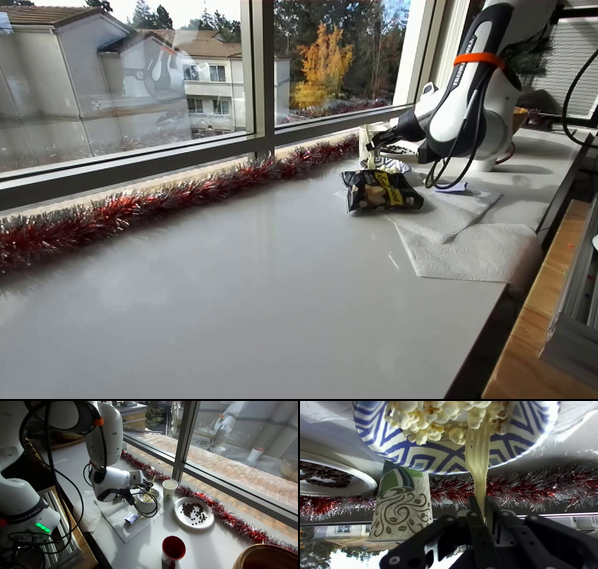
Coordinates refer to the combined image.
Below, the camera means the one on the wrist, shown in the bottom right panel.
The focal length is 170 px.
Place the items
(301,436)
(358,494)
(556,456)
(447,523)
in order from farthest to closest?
(358,494)
(556,456)
(301,436)
(447,523)

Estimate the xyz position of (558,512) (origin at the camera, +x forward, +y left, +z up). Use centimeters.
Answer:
(48.6, -30.8, -7.5)

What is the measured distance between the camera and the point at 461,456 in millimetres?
201

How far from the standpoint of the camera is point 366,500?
0.357 meters

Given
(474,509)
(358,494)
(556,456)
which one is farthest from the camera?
(358,494)

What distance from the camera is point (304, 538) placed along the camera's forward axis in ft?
15.033

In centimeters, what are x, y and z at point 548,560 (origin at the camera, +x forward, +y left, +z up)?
(7.4, -4.3, -3.2)

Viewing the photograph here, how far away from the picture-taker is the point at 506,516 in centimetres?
12.4

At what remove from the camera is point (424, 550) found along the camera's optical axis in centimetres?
9.1

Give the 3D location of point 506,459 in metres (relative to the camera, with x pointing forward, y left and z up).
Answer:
(0.174, -0.057, 0.027)

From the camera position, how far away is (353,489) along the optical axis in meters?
0.352

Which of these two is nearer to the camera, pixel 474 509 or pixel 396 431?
pixel 474 509

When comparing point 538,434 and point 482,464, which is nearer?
point 538,434

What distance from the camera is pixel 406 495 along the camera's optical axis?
202mm

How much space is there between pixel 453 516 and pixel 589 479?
273 millimetres

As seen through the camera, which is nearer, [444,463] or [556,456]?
[444,463]

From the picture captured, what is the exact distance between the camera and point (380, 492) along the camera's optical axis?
8.38 inches

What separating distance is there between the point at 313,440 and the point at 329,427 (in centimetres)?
4.4

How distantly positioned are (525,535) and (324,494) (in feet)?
1.332

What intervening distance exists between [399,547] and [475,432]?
119 millimetres

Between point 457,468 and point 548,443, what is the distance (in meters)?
0.126

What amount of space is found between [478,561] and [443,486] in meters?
0.250

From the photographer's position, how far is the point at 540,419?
118 mm
